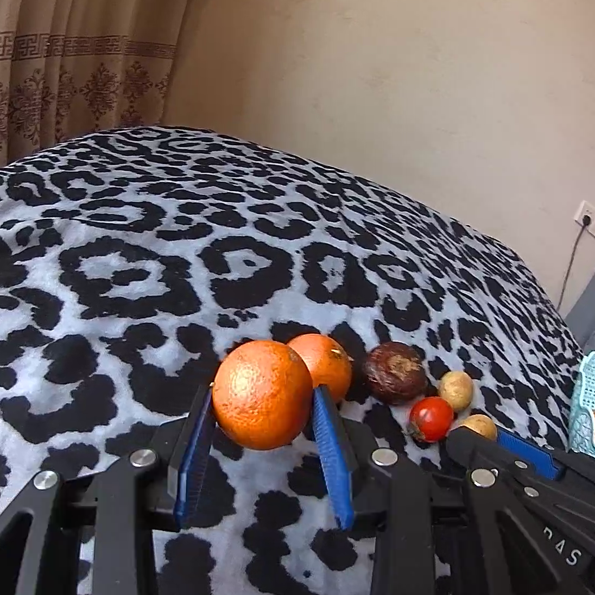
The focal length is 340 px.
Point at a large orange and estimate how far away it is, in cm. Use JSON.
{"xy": [262, 385], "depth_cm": 10.6}
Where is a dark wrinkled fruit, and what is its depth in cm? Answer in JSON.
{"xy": [395, 372], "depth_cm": 18.1}
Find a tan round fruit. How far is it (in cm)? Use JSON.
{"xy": [455, 387], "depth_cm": 18.4}
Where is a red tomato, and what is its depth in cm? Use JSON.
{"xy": [431, 416], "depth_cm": 16.1}
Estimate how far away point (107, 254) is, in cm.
20.8
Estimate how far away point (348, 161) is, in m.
0.92
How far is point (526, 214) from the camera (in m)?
0.82
